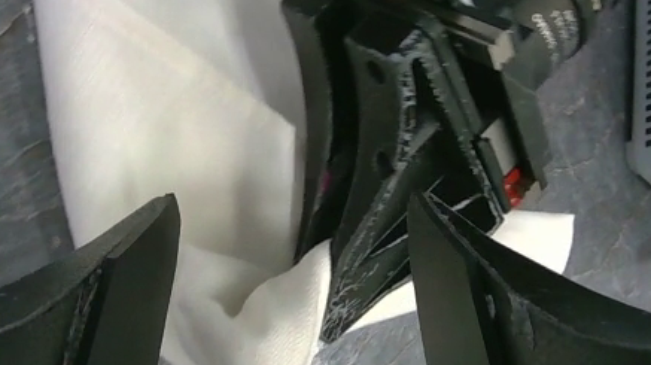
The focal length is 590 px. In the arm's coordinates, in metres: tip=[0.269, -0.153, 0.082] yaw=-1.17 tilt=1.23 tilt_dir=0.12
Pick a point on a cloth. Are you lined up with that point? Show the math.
Cloth: at (173, 75)
Spot straight below the gripper: (165, 232)
Error right in the picture ≈ -0.006 m
Error up in the picture ≈ 0.053 m
Picture right, in the arm's axes = (cos(yaw), sin(yaw)) = (cos(-1.17), sin(-1.17)) = (0.390, -0.921)
Picture up, in the arm's axes = (-sin(yaw), cos(yaw)) = (0.921, 0.390)
Move = error right × picture right + error up × picture up = -0.006 × (0.390, -0.921) + 0.053 × (0.921, 0.390) = (0.046, 0.026) m
New position = tip + move = (0.269, -0.153) + (0.046, 0.026) = (0.315, -0.127) m
Distance to move = √(0.046² + 0.026²) = 0.053 m
Lined up (within 0.02 m)? 0.053 ≥ 0.02, so no
